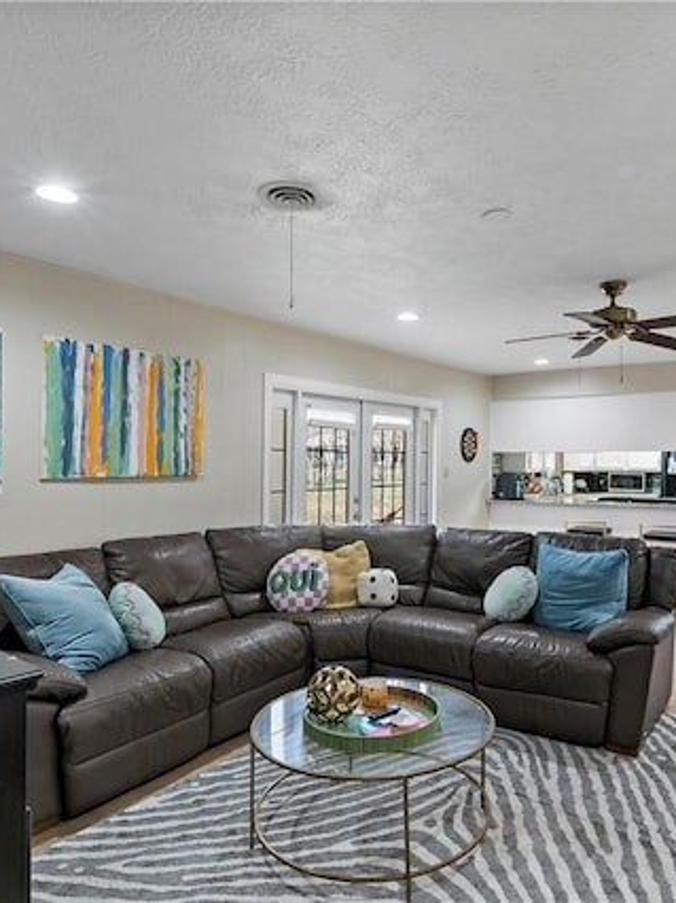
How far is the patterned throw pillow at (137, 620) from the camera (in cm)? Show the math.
Edges: (121, 581), (155, 647)
Physical size ≈ 36.4 cm
Apparent size = √((155 - 121)² + (647 - 581)²) = 74 px
Focal length ≈ 670 px
Depth = focal length · physical size / apparent size = 670 · 36.4 / 74 = 329.6 cm
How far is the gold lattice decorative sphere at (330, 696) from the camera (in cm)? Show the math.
Edges: (333, 663), (333, 723)
Physical size ≈ 22.2 cm
Apparent size = 723 - 663 = 60 px
Depth = focal length · physical size / apparent size = 670 · 22.2 / 60 = 247.9 cm
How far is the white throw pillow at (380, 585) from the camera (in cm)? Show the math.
Edges: (356, 588), (399, 588)
Physical size ≈ 28.0 cm
Apparent size = 399 - 356 = 43 px
Depth = focal length · physical size / apparent size = 670 · 28.0 / 43 = 436.3 cm
